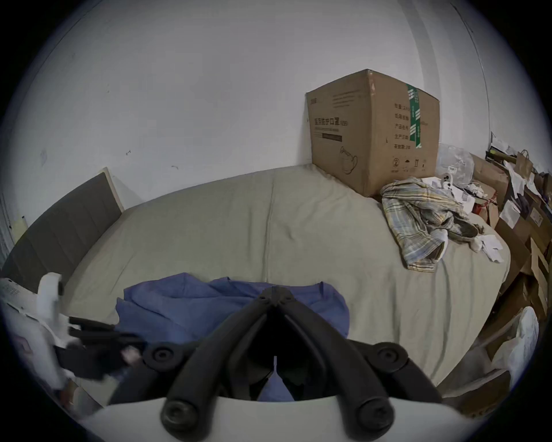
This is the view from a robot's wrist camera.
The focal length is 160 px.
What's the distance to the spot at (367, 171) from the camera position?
55 centimetres.
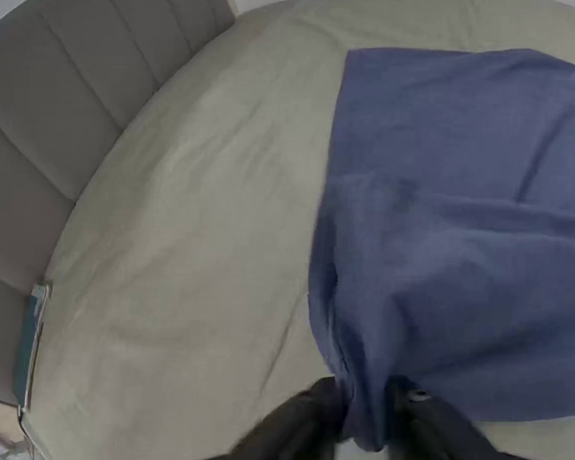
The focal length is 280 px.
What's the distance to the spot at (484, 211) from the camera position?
14 centimetres.
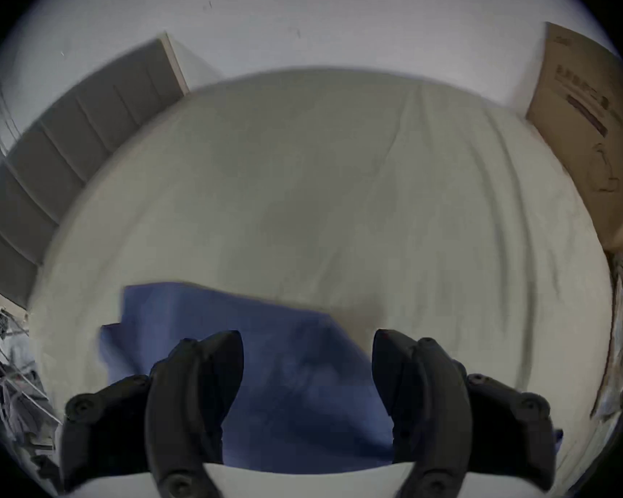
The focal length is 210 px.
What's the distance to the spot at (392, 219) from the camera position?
18 centimetres.
